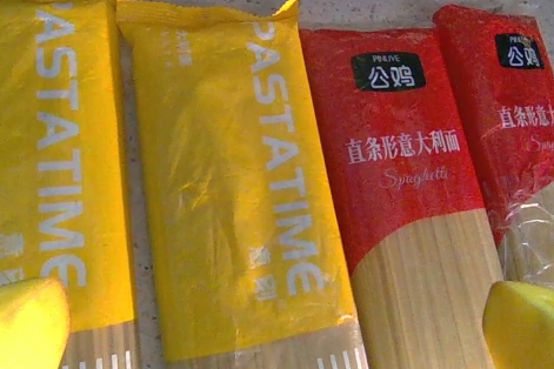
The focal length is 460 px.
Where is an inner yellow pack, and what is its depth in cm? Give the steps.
Position in the image: (251, 269)
Edge pixels: (214, 8), (261, 343)
Apparent span = sqrt((261 - 214)^2 + (343 - 8)^2) = 338 px
Actual span: about 15.0 cm
Distance from the camera = focal length * actual span / apparent span = 460 * 15.0 / 338 = 20.4 cm
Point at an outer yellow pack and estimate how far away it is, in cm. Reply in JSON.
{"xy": [11, 173], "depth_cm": 17.1}
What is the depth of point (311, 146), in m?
0.209
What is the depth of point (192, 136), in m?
0.197
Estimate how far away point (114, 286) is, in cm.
17.4
